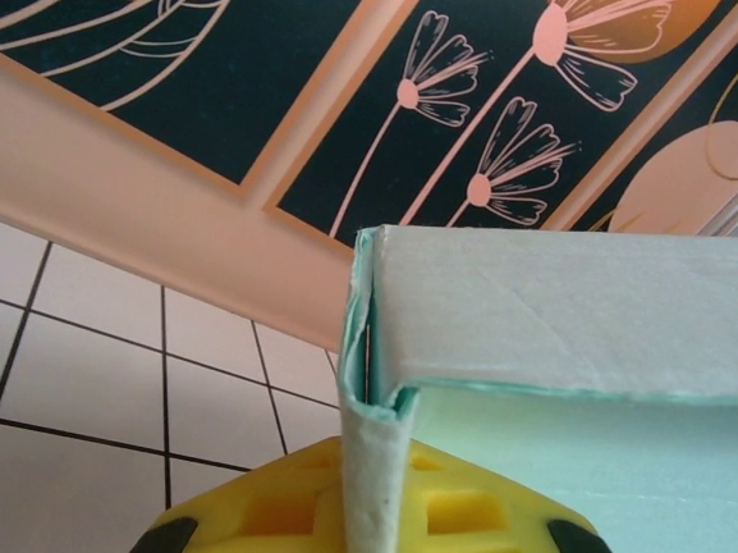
**What distance is pixel (509,283) from the camera at (centimeters)?**
6.1 centimeters.

**Could you estimate how far the folded panel at (564,318) is from the camera (centimeters)?**
5.5 centimeters.

**How far does the camera sit from pixel (522,378) (centimeters)?**
4.7 centimeters.

**Where along the depth axis is pixel (220,282), counting from the camera (centimeters)?**
53.3 centimeters.

**From this vantage point, how far off is pixel (385,286) (centimeters)?**
6.1 centimeters.

**depth from camera for pixel (234,405)
Give it in centimeters.**
40.3 centimeters.

**how far away is pixel (715,40) from the camera in this shot
Give it in centimeters.**
58.6 centimeters.

